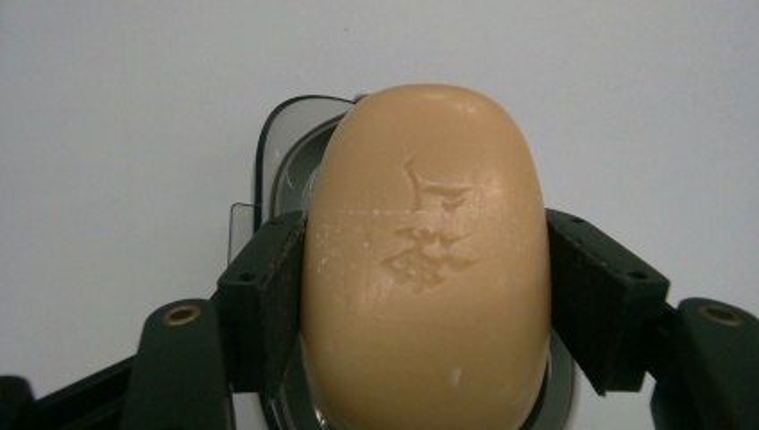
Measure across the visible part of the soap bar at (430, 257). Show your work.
Real size ≈ 5.2 cm
Endpoints: (305, 257), (546, 257)
Size in pixels = 546 − 305 = 241 px
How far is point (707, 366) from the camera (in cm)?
5.4
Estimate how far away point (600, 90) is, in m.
0.225
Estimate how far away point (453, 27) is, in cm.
24.6
